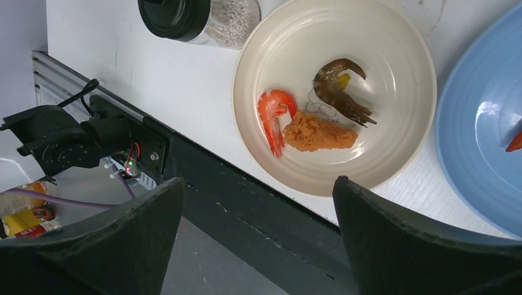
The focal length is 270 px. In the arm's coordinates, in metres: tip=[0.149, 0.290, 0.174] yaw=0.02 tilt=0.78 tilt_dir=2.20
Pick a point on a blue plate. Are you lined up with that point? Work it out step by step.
Blue plate: pixel (479, 109)
Spot straight below the gripper: (327, 137)
Error right in the picture ≈ 0.117 m
Error up in the picture ≈ 0.032 m
Picture right, in the arm's axes = (cos(yaw), sin(yaw)) = (cos(0.02), sin(0.02)) = (1.000, 0.020)
Picture up, in the arm's axes = (-sin(yaw), cos(yaw)) = (-0.020, 1.000)
Move = error right × picture right + error up × picture up = 0.117 × (1.000, 0.020) + 0.032 × (-0.020, 1.000) = (0.116, 0.034) m
Target = tip + move = (0.149, 0.290) + (0.116, 0.034) = (0.265, 0.324) m
Length of the move = √(0.116² + 0.034²) = 0.121 m
Lined up (within 0.02 m)? 0.121 ≥ 0.02, so no
